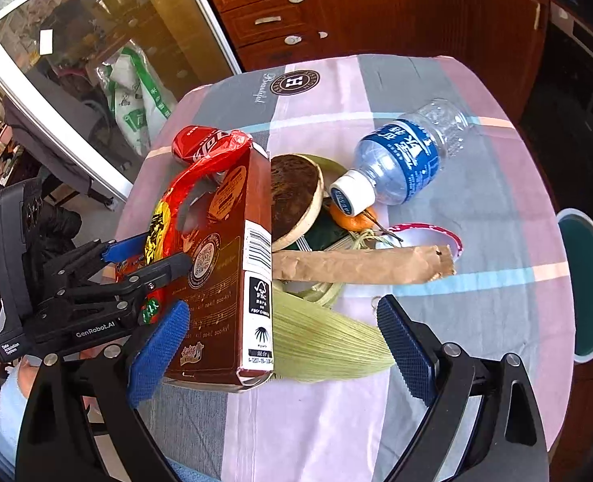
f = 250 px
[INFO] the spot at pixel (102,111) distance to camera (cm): 96.1
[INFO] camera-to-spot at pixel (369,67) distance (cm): 32.1
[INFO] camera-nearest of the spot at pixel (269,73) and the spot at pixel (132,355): spot at pixel (132,355)
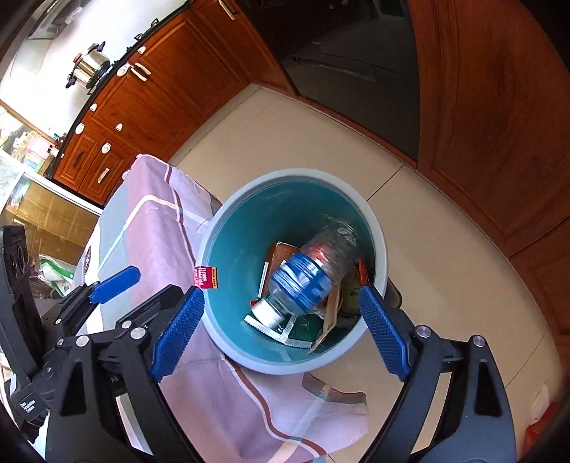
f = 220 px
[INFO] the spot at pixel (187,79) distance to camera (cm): 91.6
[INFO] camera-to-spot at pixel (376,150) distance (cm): 69.5
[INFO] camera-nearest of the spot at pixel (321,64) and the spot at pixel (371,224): spot at pixel (371,224)
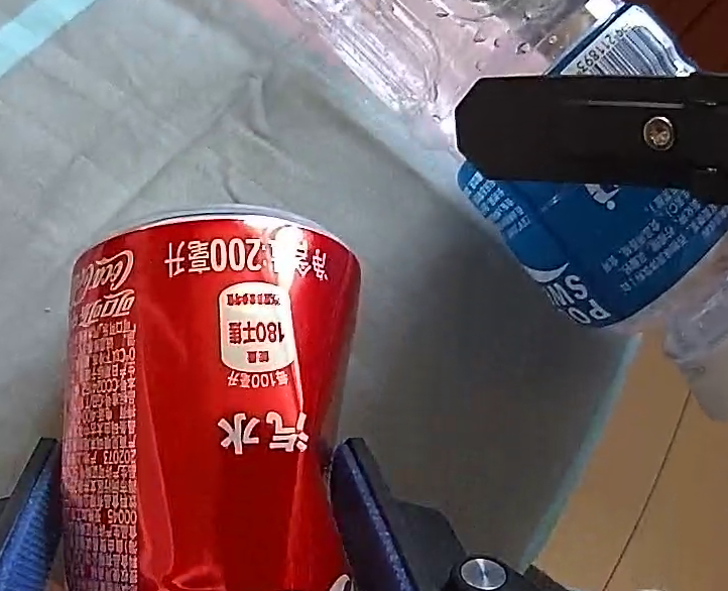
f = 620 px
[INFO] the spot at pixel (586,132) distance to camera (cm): 9.9
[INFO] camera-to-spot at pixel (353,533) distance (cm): 9.4
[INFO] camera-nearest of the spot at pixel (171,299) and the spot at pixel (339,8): spot at pixel (171,299)
